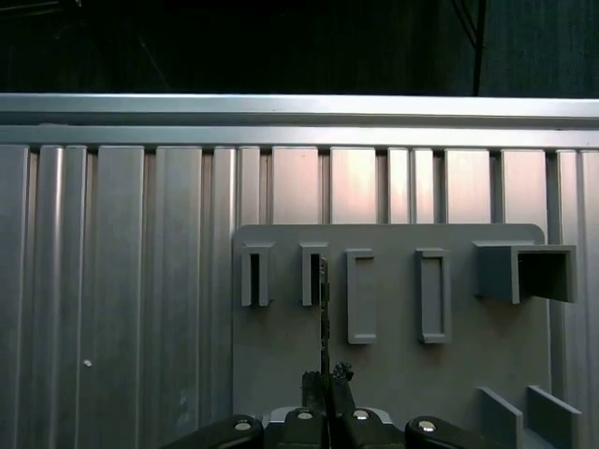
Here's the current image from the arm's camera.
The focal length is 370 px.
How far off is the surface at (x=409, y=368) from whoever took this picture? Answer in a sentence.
The depth of the surface at (x=409, y=368) is 24.1 centimetres.
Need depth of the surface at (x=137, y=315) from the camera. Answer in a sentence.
From where the picture was taken, the surface at (x=137, y=315) is about 24.4 centimetres away.
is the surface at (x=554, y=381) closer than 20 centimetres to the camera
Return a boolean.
false
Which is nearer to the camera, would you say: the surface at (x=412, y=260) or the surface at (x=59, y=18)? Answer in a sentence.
Comparing the surface at (x=412, y=260) and the surface at (x=59, y=18), the smaller distance from the camera belongs to the surface at (x=412, y=260).
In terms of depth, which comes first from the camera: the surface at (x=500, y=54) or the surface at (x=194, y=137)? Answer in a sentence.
Comparing how far the surface at (x=500, y=54) and the surface at (x=194, y=137) are from the camera, the nearer is the surface at (x=194, y=137).
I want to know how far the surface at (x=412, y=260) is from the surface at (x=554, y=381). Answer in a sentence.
The surface at (x=412, y=260) and the surface at (x=554, y=381) sit about 13.0 centimetres from each other.
